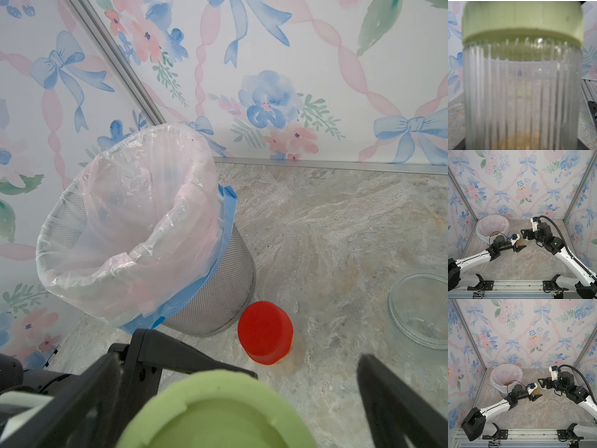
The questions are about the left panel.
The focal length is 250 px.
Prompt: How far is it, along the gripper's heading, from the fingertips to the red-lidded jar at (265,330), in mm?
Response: 168 millimeters

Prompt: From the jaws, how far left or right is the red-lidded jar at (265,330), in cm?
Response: right by 3.0 centimeters

